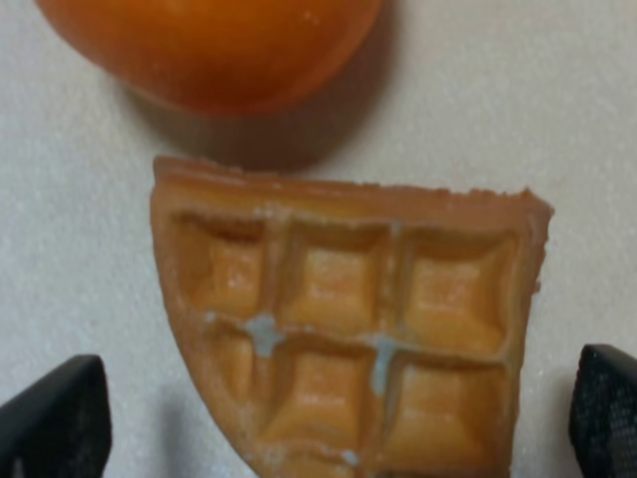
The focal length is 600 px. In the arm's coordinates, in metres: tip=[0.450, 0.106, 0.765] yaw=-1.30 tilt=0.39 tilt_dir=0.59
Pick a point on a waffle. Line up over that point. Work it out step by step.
Waffle: at (348, 318)
Going straight down, the gripper lands at: (333, 390)
Gap right in the image ≈ 0.003 m
Gap up in the image ≈ 0.015 m
Image right, in the arm's axes = (cos(yaw), sin(yaw)) = (cos(-1.30), sin(-1.30)) = (0.267, -0.964)
Image up, in the arm's axes = (-sin(yaw), cos(yaw)) = (0.964, 0.267)
Move = gap right × image right + gap up × image up = 0.003 × (0.267, -0.964) + 0.015 × (0.964, 0.267) = (0.015, 0.001) m
Goal = tip + move = (0.450, 0.106) + (0.015, 0.001) = (0.465, 0.107) m
Distance to move = √(0.015² + 0.001²) = 0.015 m
Lined up before moving (within 0.02 m)? 0.015 < 0.02, so yes
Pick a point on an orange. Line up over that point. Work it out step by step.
Orange: at (200, 55)
Going straight down, the gripper lands at: (333, 390)
Gap right in the image ≈ -0.021 m
Gap up in the image ≈ 0.061 m
Image right, in the arm's axes = (cos(yaw), sin(yaw)) = (cos(-1.30), sin(-1.30)) = (0.267, -0.964)
Image up, in the arm's axes = (-sin(yaw), cos(yaw)) = (0.964, 0.267)
Move = gap right × image right + gap up × image up = -0.021 × (0.267, -0.964) + 0.061 × (0.964, 0.267) = (0.053, 0.037) m
Goal = tip + move = (0.450, 0.106) + (0.053, 0.037) = (0.503, 0.143) m
Distance to move = √(0.053² + 0.037²) = 0.065 m
Lined up before moving (within 0.02 m)? 0.065 ≥ 0.02, so no
